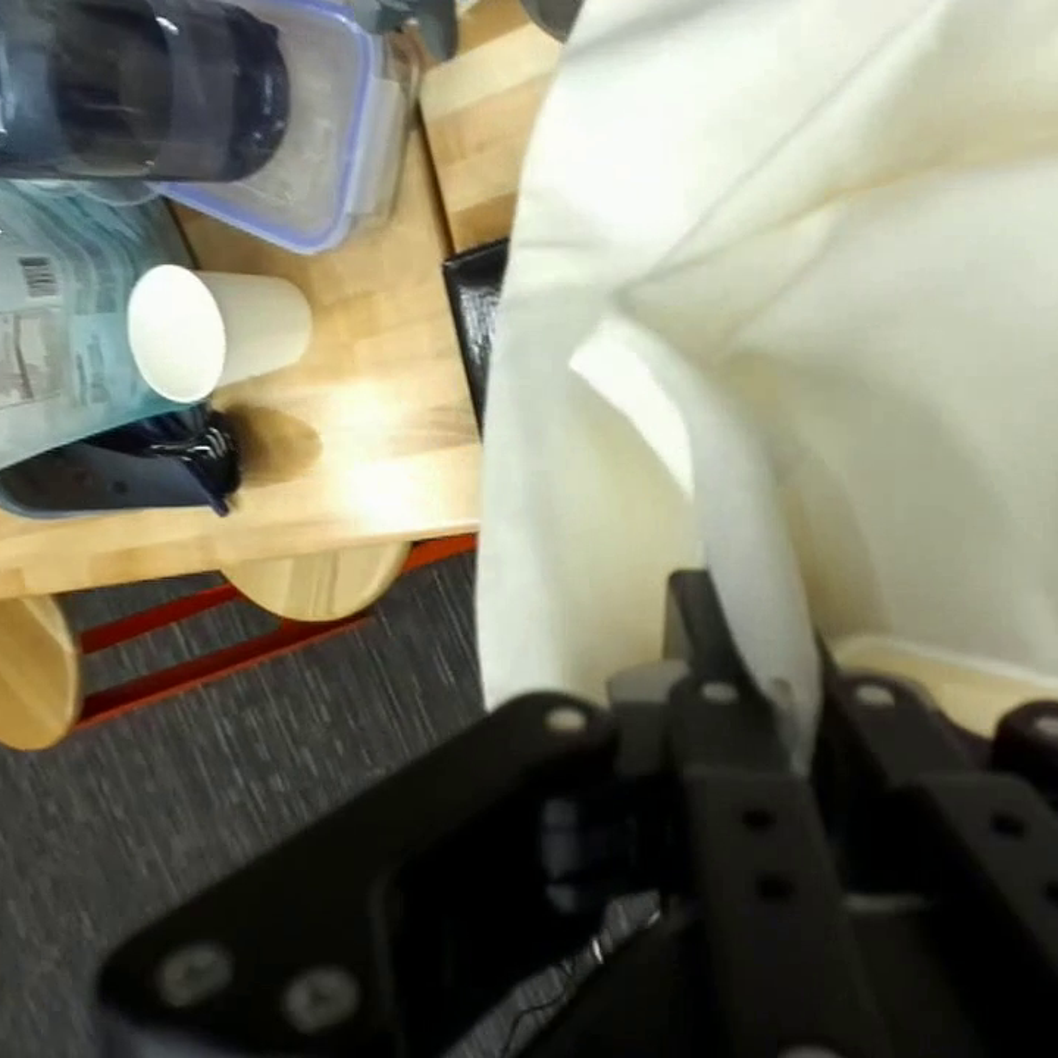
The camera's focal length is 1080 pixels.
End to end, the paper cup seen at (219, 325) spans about 4.2 in.
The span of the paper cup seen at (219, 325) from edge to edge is 2.9 in.
